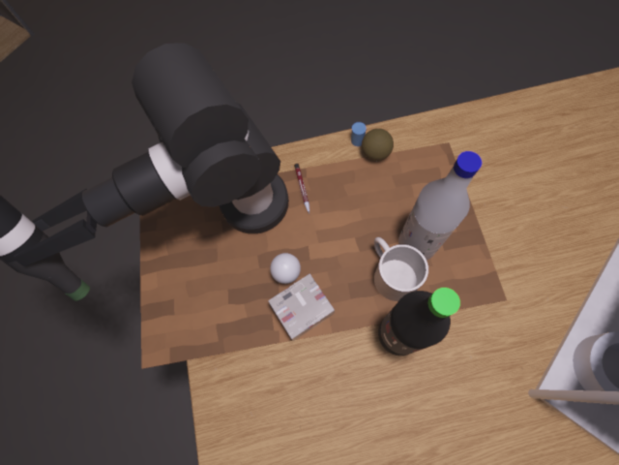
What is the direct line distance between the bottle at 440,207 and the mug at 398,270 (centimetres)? 21.3 cm
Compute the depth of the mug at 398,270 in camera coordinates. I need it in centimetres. 73.9 cm
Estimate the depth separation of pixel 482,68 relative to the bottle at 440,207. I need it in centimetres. 121.1 cm
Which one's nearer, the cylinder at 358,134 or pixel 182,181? pixel 182,181
